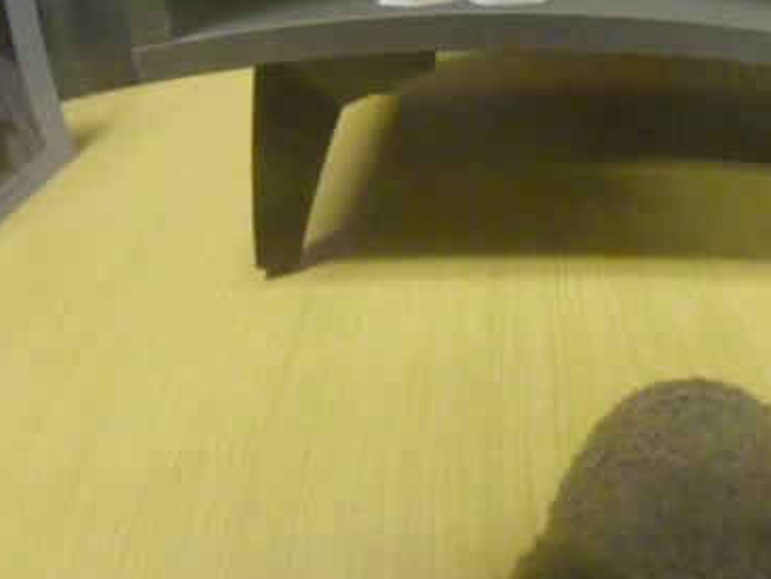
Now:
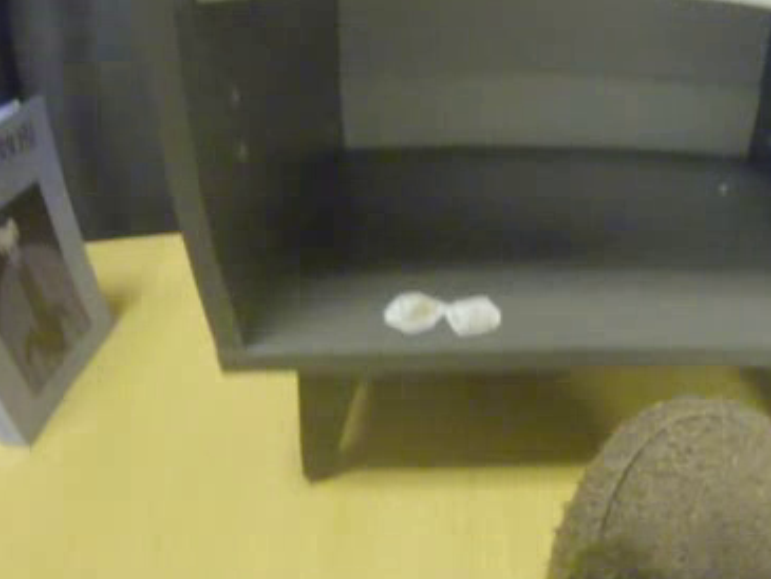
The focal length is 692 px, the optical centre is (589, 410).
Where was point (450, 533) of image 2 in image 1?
[456, 333]
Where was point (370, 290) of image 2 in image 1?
out of view
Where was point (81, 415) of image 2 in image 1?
[12, 238]
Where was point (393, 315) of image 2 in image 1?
[392, 0]
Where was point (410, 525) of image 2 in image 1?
[398, 323]
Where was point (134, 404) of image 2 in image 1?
[74, 221]
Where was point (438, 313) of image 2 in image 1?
out of view
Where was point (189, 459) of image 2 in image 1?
[120, 267]
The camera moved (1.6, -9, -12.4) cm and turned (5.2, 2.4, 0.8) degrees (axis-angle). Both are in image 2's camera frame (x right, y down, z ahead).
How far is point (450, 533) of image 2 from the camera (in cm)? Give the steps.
Same point in image 1: (456, 333)
Lens distortion: too large to triangulate
Estimated depth ~ 38.6 cm
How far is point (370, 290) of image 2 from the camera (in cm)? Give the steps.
Same point in image 1: out of view, so can't triangulate
Estimated depth ~ 34.7 cm
